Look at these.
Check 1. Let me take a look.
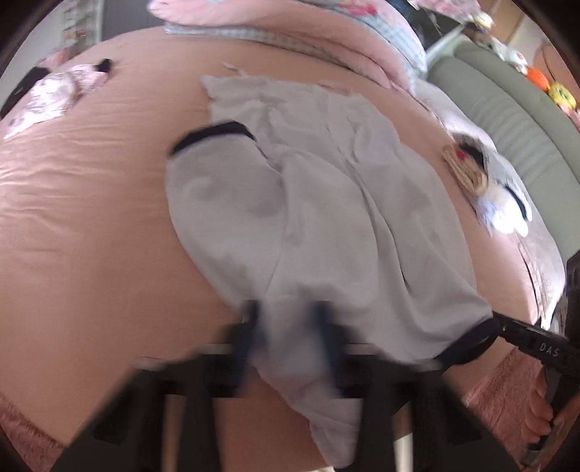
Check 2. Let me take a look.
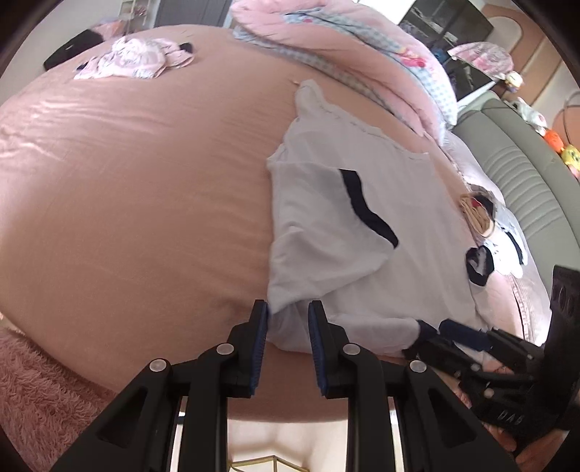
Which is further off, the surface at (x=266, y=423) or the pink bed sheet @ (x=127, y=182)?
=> The pink bed sheet @ (x=127, y=182)
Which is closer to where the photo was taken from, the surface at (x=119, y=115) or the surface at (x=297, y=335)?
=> The surface at (x=297, y=335)
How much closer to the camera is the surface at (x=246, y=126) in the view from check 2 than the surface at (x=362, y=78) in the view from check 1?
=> 27.6 cm
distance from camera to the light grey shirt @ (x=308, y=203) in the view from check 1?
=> 16.2 cm
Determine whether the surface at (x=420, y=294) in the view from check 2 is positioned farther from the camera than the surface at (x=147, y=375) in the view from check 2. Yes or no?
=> Yes
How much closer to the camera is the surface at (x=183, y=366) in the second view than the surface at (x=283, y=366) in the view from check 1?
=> 3.9 cm
